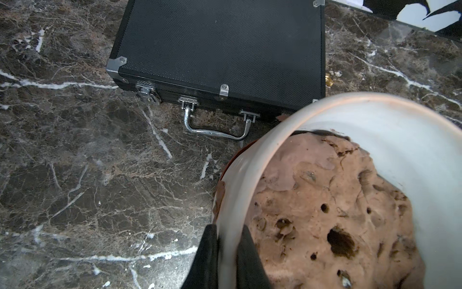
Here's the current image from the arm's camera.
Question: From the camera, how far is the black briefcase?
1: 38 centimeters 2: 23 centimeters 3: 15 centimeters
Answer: 2

